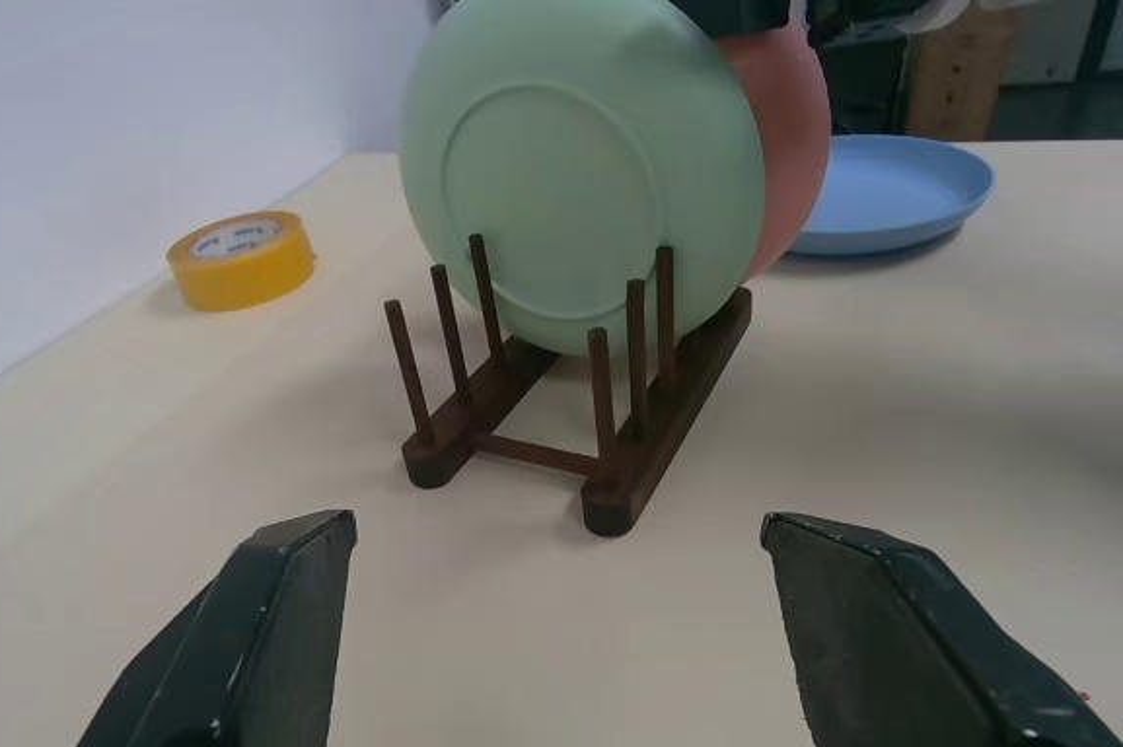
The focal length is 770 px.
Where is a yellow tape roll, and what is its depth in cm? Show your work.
Location: (242, 259)
Edges: (177, 283), (308, 239)
Span in pixels = √((308 − 177)² + (283 − 239)²) = 138 px
Real span ≈ 10.2 cm
Depth = focal length × real span / span in pixels = 770 × 10.2 / 138 = 56.9 cm
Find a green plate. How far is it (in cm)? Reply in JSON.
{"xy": [579, 164], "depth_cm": 31.6}
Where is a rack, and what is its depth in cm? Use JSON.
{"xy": [567, 399], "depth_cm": 41.0}
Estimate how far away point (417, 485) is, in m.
0.36
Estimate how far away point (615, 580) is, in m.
0.30
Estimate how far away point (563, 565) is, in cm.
31.6
